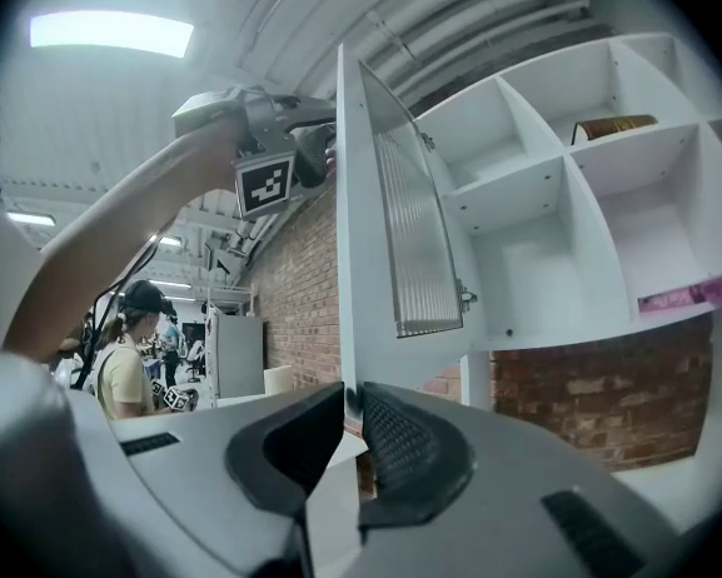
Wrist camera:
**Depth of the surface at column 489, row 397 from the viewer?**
About 440 mm.

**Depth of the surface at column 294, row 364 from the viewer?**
About 1458 mm.

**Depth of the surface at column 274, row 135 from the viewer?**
About 128 mm.

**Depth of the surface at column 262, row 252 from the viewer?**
About 2578 mm.

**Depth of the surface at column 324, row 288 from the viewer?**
About 1246 mm.

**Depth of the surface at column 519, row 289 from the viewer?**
About 430 mm.

